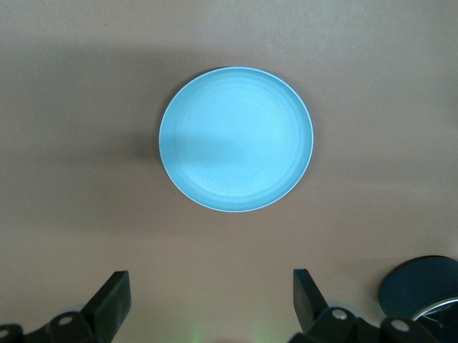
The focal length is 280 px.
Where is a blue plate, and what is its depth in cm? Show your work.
Location: (236, 135)
Endpoints: (159, 139), (313, 139)
Apparent size = 313 − 159 = 154 px
Physical size ≈ 20.1 cm
Depth = focal length × physical size / apparent size = 280 × 20.1 / 154 = 36.5 cm
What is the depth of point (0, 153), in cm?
38.3
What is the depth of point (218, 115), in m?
0.36
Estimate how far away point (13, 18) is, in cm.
31.2
